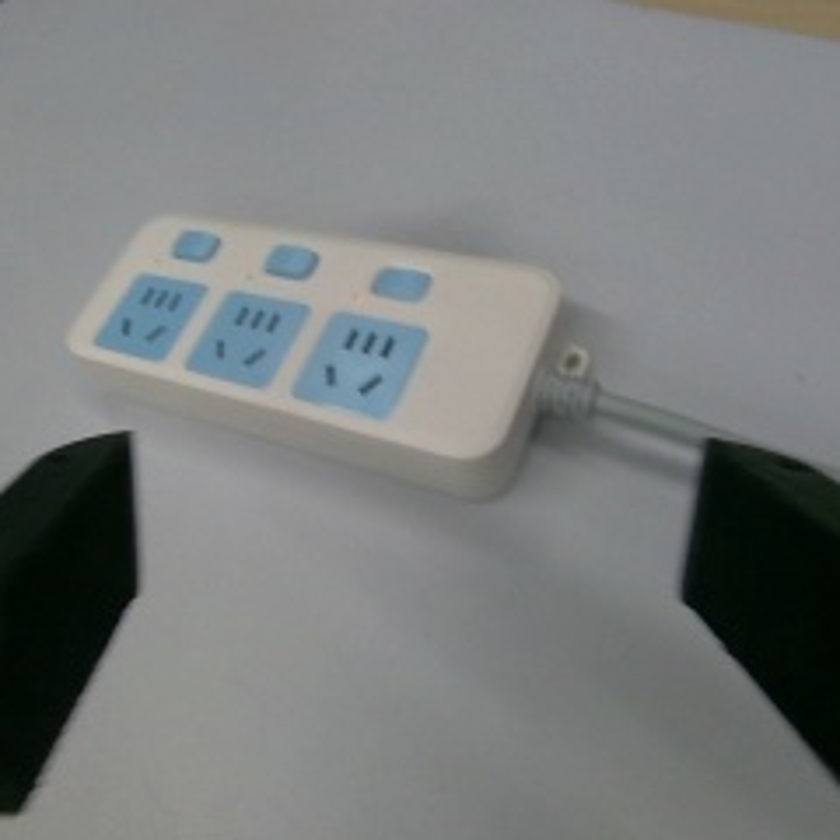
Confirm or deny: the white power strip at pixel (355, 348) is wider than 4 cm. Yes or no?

yes

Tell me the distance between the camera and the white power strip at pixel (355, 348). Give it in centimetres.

Approximately 23.5 cm.

